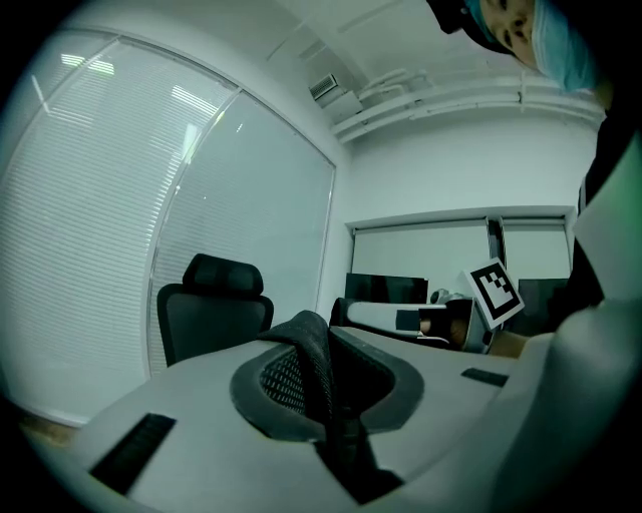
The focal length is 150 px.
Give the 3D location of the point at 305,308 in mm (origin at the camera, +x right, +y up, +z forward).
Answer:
(-136, -445, 1240)

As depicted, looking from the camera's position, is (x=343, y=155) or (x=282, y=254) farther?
(x=343, y=155)

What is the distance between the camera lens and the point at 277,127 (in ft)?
3.31

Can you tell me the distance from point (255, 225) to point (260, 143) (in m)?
0.62

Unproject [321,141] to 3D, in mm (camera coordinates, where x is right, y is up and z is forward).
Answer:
(-1, 1234, 1413)

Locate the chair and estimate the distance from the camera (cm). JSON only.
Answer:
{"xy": [210, 311], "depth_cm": 55.8}

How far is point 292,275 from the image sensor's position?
1.15 metres

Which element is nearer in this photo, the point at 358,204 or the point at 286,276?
the point at 286,276

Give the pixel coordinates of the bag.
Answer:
(312, 362)

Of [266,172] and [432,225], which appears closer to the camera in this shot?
[266,172]

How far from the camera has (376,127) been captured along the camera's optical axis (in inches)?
55.86

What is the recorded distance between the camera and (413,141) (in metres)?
1.36

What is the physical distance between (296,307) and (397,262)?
1.03 meters

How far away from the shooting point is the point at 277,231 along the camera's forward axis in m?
1.05

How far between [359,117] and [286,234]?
157.8cm

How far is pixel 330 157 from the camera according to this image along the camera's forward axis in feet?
5.00

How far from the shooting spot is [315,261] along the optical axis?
134.2 cm

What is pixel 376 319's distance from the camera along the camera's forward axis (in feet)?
0.44

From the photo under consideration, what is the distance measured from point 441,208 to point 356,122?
4.357 feet
